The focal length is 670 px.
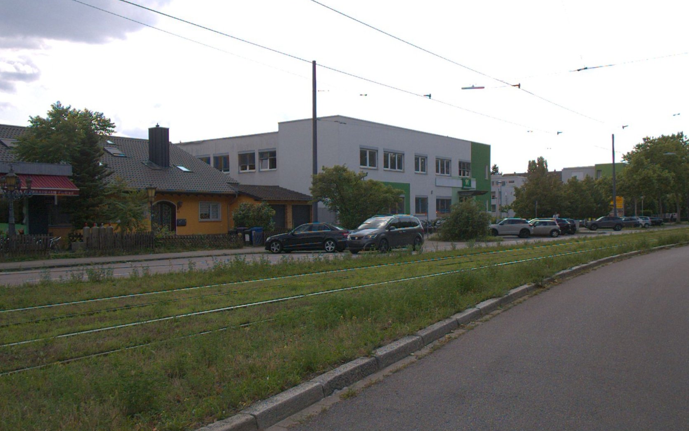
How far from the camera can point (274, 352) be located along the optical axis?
678 cm

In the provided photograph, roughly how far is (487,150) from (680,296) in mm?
65450

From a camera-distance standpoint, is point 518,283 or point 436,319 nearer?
point 436,319

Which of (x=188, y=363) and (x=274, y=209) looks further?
(x=274, y=209)

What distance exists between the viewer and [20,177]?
1227 inches

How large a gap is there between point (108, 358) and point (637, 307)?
8064mm

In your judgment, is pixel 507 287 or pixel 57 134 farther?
pixel 57 134

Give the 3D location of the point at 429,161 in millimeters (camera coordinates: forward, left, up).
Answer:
(65172, -8321, 5027)

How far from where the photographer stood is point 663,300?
38.0 feet

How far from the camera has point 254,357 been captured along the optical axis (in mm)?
6778

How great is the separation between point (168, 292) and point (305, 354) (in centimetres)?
815

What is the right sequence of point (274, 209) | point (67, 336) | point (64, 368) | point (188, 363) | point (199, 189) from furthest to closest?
point (199, 189) > point (274, 209) > point (67, 336) > point (64, 368) > point (188, 363)

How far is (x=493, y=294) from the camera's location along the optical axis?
11.1 meters

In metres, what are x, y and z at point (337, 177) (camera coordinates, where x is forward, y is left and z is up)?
(37.57, 0.39, 2.03)

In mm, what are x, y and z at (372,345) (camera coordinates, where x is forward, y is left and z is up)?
(6692, -280, -1246)

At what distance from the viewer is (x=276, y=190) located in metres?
50.7

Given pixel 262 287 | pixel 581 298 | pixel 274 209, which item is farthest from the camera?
pixel 274 209

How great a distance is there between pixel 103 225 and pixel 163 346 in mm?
26824

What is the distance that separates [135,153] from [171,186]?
259 inches

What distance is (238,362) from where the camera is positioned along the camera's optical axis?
6.33m

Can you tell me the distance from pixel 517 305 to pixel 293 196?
3821cm

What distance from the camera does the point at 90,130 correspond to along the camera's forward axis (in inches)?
1366

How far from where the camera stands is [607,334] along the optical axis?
27.9 ft
